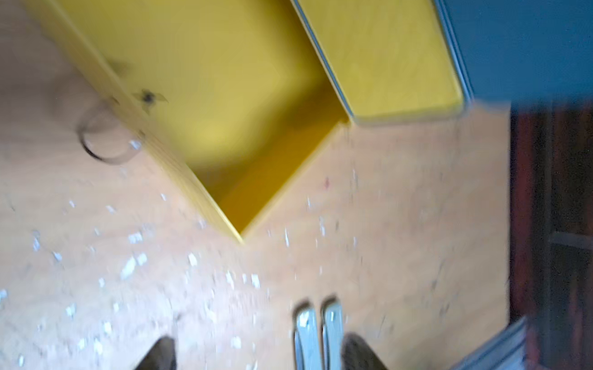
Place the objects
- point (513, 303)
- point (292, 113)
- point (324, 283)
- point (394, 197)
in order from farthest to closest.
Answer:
1. point (513, 303)
2. point (394, 197)
3. point (324, 283)
4. point (292, 113)

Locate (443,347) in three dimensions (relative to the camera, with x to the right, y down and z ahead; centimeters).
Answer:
(20.4, 21.7, 47.6)

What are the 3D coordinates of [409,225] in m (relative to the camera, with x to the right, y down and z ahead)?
(0.137, 0.047, 0.407)

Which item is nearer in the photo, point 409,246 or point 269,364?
point 269,364

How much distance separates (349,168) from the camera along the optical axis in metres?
0.334

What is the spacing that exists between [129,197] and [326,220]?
19.0cm

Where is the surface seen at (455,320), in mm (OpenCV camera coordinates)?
(225, 185, 490)

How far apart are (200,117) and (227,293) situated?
5.50 inches

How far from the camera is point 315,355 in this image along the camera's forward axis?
30.7cm

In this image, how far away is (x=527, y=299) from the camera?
0.611 metres

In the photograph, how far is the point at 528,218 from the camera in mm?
576

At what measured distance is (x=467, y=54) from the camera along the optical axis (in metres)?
0.146

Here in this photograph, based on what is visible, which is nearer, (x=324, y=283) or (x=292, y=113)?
(x=292, y=113)

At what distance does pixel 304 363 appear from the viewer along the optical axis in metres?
0.302

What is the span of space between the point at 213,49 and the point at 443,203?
36.3 centimetres

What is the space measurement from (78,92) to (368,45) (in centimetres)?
18.0

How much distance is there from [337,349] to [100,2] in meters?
0.354

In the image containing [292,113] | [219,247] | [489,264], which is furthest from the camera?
[489,264]

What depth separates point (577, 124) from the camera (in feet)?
1.713

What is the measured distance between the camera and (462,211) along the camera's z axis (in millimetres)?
485

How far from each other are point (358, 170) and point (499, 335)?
1.444ft

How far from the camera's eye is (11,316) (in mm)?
164

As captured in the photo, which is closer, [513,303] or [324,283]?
[324,283]
